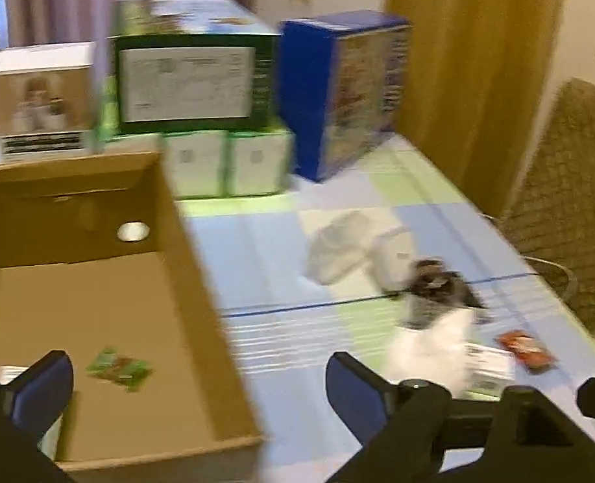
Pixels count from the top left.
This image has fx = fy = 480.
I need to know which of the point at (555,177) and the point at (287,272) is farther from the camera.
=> point at (555,177)
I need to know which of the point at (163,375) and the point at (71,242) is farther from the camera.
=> point at (71,242)
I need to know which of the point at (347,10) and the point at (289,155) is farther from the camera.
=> point at (347,10)
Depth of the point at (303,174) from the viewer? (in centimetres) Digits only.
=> 73
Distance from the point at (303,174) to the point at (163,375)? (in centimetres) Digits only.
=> 41
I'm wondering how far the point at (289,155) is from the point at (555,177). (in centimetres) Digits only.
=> 70
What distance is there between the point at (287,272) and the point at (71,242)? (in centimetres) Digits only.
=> 24
